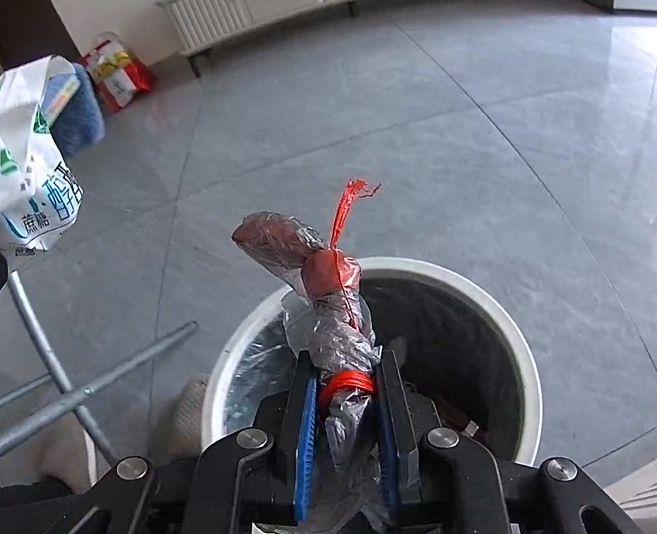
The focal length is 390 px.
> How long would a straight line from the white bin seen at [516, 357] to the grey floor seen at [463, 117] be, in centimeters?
74.1 cm
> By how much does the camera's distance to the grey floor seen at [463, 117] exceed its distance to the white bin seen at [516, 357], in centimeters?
58.9 cm
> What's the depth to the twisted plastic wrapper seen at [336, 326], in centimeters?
10.3 cm
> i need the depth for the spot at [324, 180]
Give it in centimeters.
81.0 cm
